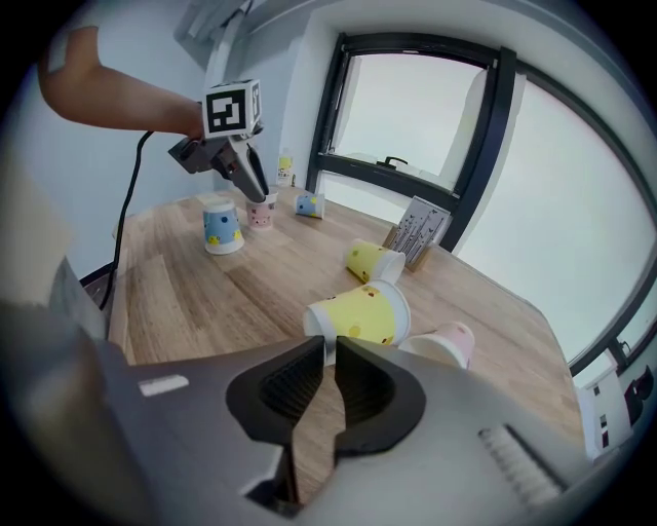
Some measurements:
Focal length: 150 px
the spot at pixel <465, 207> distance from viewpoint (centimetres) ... 54.5
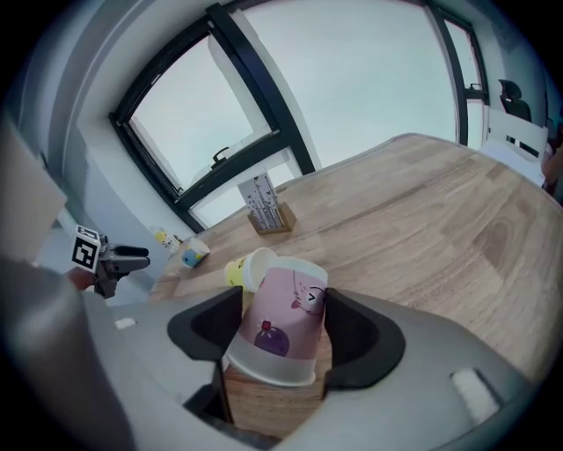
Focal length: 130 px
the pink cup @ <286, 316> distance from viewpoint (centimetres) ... 7.3
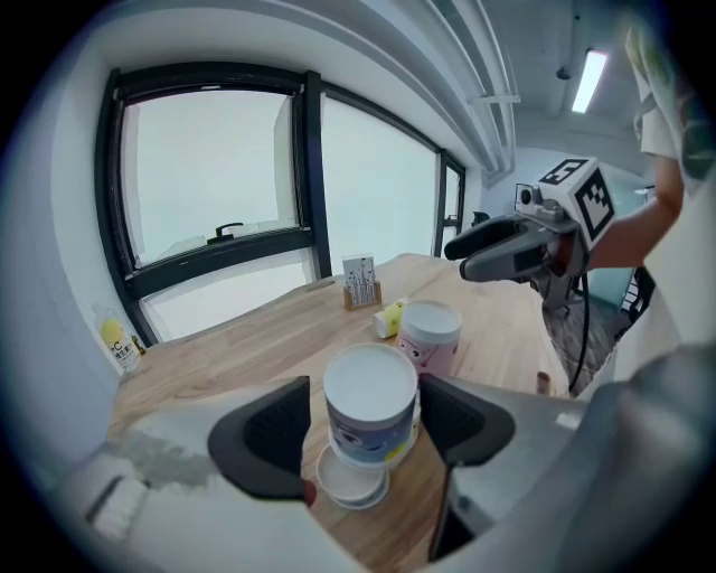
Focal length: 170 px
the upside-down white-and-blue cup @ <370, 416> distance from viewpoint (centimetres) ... 6.4
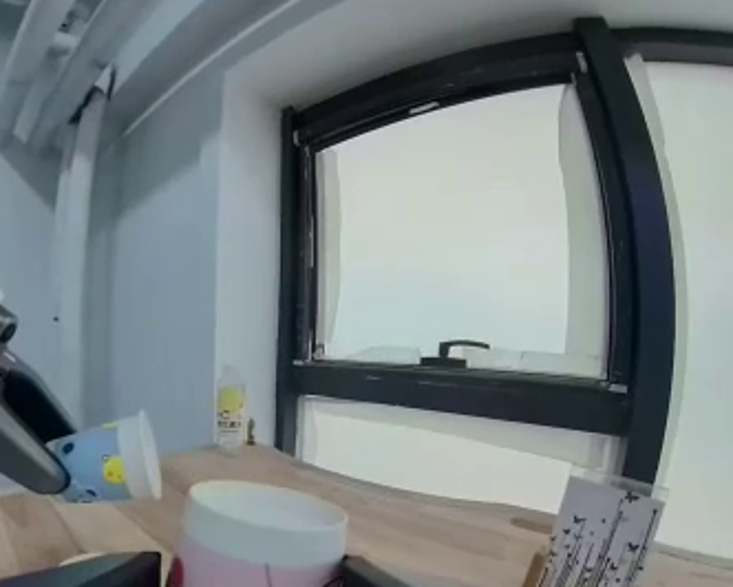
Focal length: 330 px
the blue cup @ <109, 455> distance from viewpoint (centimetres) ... 16.1
